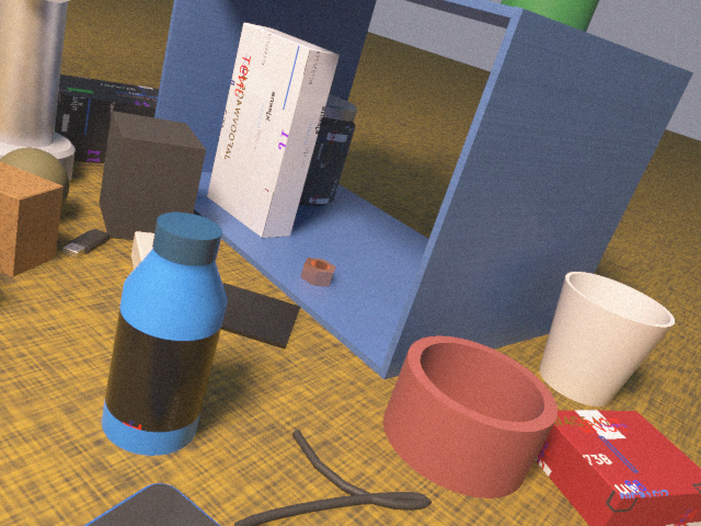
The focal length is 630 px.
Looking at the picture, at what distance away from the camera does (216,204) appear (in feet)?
2.067

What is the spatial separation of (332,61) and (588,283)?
283 mm

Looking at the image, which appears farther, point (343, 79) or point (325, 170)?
point (343, 79)

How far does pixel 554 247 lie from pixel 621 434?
0.162 meters

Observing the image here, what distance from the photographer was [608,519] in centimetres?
34.8

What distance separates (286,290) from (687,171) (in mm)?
2156

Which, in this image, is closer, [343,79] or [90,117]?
[90,117]

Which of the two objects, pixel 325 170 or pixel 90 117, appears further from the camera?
pixel 325 170

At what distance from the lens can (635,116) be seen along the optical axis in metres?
0.493

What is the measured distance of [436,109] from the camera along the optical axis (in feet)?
6.188

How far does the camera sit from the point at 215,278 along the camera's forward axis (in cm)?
29.0

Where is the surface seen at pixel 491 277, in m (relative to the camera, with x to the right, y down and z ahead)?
(0.103, 0.011, 0.465)

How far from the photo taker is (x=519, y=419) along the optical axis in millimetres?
397

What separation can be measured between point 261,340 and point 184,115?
0.333 m

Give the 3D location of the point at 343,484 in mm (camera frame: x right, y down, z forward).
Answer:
(-4, 114, 323)

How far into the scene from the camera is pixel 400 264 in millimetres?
626

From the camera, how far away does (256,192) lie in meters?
0.583
